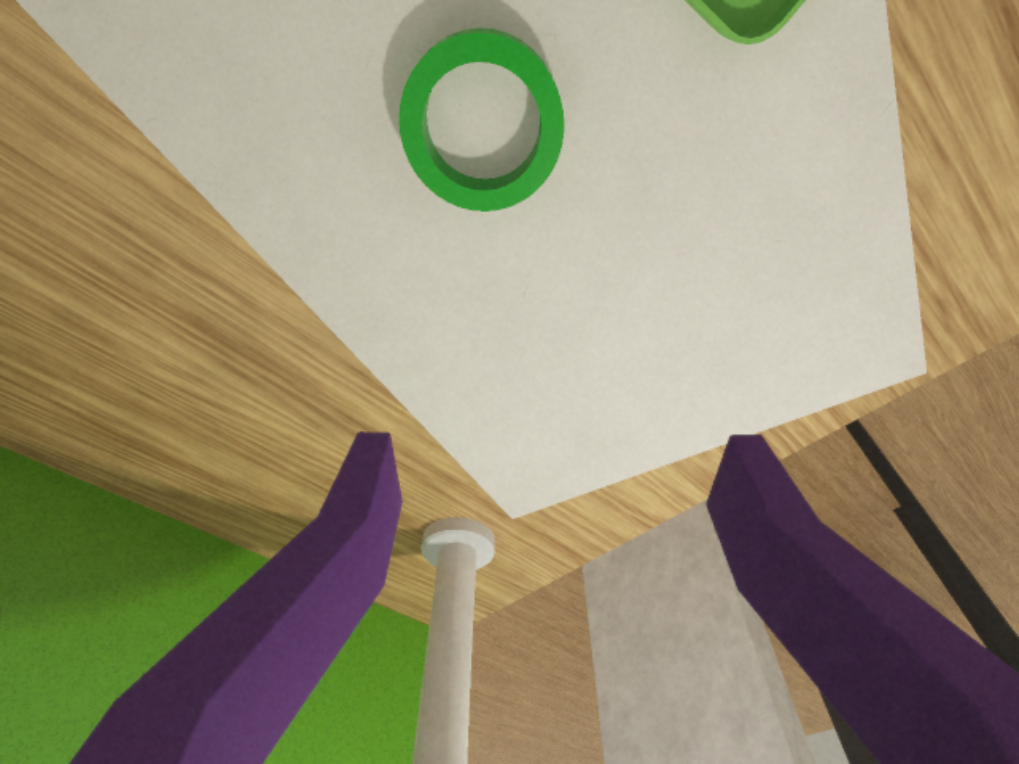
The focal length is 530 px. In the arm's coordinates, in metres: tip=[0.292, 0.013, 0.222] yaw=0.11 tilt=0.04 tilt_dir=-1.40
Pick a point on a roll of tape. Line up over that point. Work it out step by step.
Roll of tape: pixel (425, 148)
Spot straight below the gripper: (526, 118)
Gap right in the image: about -0.066 m
Gap up in the image: about -0.014 m
Image right, in the arm's axes = (cos(yaw), sin(yaw)) = (cos(0.11), sin(0.11)) = (0.994, 0.110)
Image up, in the arm's axes = (-sin(yaw), cos(yaw)) = (-0.110, 0.994)
Move = gap right * image right + gap up * image up = -0.066 * (0.994, 0.110) + (-0.014) * (-0.110, 0.994) = (-0.064, -0.021) m
Target = tip + move = (0.292, 0.013) + (-0.064, -0.021) = (0.228, -0.008) m
Length of the move = sqrt((-0.064)^2 + (-0.021)^2) = 0.067 m
Lined up to begin with (within 0.02 m)? 0.067 >= 0.02, so no
